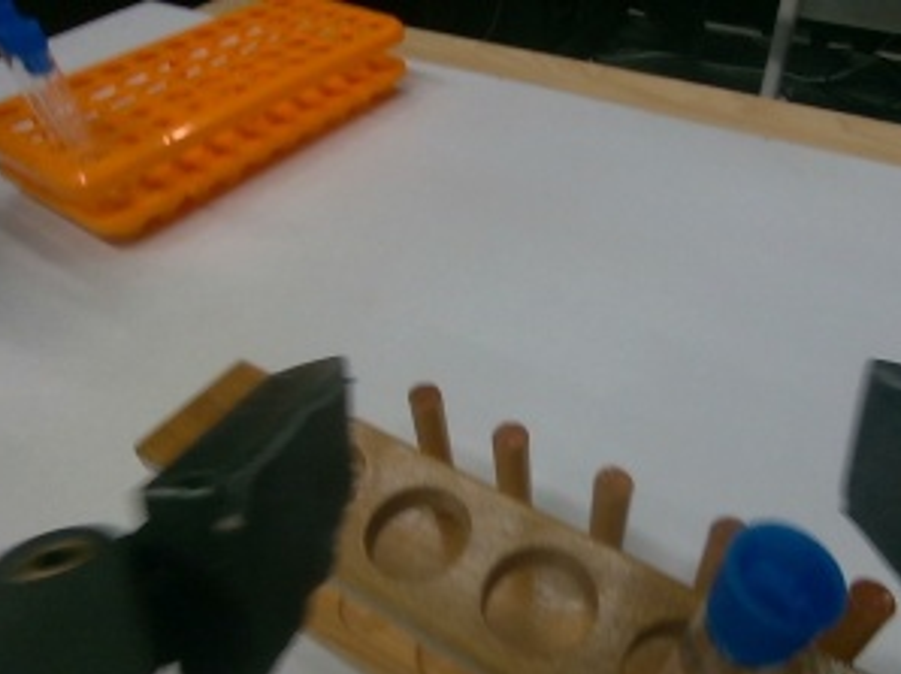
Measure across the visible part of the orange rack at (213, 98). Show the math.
Physical size ~ 23.8 cm
Edge pixels: (21, 187), (394, 44)
Apparent size = sqrt((394 - 21)**2 + (187 - 44)**2) = 399 px
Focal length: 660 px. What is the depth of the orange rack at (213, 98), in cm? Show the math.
Distance from the camera = focal length * physical size / apparent size = 660 * 23.8 / 399 = 39.4 cm
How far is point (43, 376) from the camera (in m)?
0.29
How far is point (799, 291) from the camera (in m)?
0.32
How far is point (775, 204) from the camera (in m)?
0.37
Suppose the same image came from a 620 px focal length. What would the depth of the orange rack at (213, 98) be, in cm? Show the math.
Distance from the camera = focal length * physical size / apparent size = 620 * 23.8 / 399 = 37.0 cm
